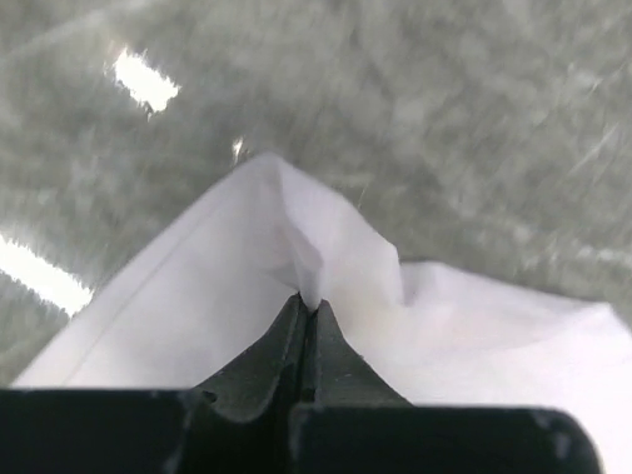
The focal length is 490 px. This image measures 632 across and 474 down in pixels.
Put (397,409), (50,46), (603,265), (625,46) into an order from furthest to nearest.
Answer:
1. (603,265)
2. (625,46)
3. (50,46)
4. (397,409)

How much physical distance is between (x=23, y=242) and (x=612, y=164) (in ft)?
0.75

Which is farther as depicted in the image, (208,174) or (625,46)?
(625,46)

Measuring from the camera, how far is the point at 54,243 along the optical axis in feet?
0.52

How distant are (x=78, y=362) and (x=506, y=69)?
188 mm

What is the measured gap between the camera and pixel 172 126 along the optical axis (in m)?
0.16

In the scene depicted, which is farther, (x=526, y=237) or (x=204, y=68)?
(x=526, y=237)

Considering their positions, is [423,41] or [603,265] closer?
[423,41]

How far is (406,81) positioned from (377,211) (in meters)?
0.05

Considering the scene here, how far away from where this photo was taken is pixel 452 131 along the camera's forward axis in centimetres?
18.5

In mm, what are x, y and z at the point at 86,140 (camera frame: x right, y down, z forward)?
(-71, -30, 155)

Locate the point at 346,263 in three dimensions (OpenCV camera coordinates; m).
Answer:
(0.011, 0.010, 0.184)

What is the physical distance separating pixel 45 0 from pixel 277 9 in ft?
0.22

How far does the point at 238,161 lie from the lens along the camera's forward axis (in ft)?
0.55

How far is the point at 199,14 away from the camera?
6.14 inches

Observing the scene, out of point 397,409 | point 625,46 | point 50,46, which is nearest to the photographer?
point 397,409

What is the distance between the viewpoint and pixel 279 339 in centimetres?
10.6

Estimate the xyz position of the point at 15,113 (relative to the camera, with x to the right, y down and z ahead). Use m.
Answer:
(-0.090, -0.037, 0.149)

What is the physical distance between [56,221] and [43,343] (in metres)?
0.04

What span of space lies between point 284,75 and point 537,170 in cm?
10.9

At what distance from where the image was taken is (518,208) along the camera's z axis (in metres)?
0.20

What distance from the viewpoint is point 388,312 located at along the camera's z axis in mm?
193

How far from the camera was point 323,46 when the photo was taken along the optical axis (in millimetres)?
167
